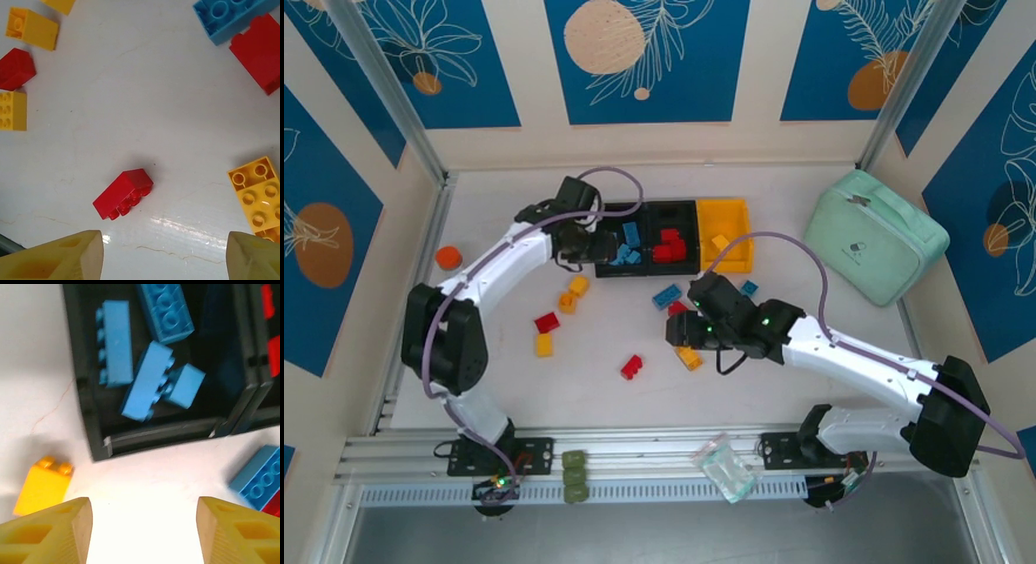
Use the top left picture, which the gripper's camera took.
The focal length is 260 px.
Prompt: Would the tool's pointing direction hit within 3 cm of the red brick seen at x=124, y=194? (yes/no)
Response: No.

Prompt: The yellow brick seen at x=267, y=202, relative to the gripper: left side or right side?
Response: Right.

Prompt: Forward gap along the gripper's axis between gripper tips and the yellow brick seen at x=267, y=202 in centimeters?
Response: 7.7 cm.

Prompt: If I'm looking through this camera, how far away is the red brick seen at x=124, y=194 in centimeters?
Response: 22.3 cm.

